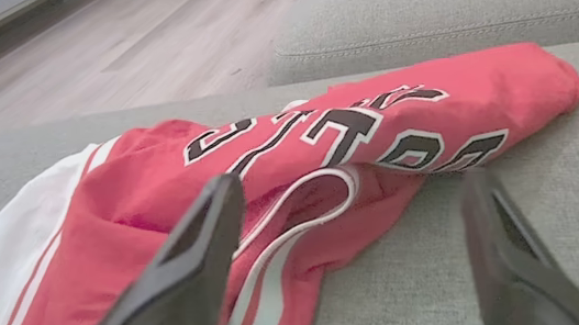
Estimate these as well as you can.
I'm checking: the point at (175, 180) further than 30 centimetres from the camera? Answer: nope
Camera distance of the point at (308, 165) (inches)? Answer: Approximately 7.9 inches.
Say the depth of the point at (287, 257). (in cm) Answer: Around 20.3 centimetres.
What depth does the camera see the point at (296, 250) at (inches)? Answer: Roughly 8.0 inches from the viewpoint.
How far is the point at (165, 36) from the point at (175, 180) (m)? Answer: roughly 1.872 metres
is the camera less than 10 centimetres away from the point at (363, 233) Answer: nope
